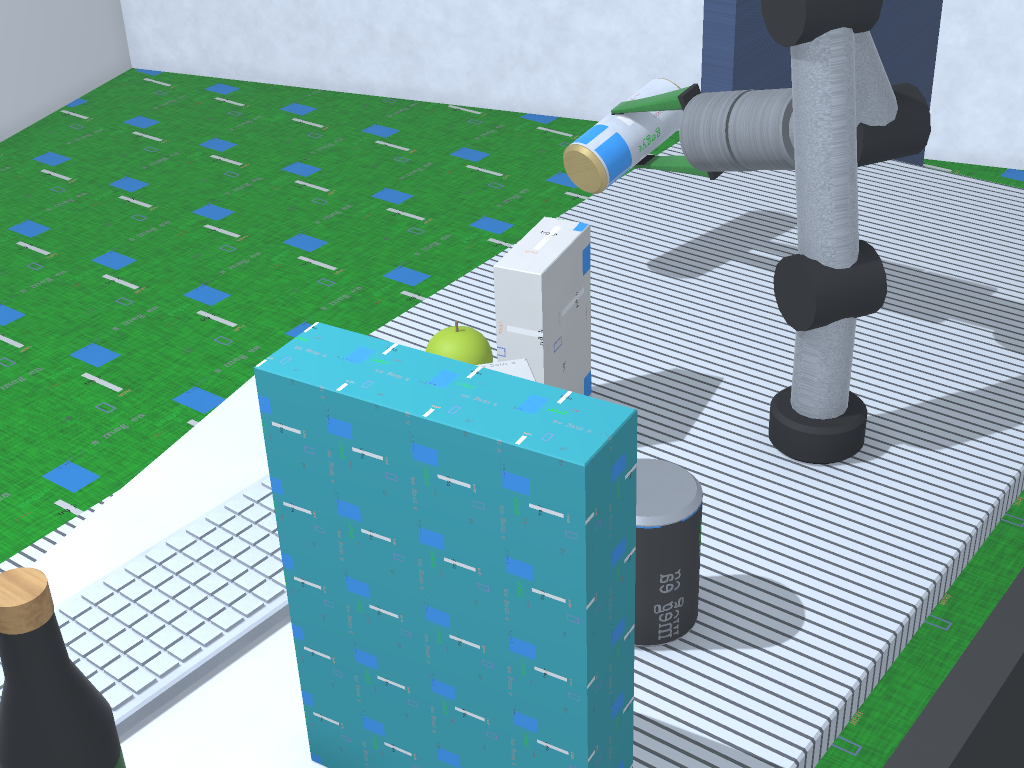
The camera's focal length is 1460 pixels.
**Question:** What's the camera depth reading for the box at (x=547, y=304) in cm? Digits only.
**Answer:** 112.1

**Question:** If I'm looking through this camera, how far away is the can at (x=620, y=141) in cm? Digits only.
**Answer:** 135.5

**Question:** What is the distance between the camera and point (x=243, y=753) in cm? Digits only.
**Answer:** 92.3

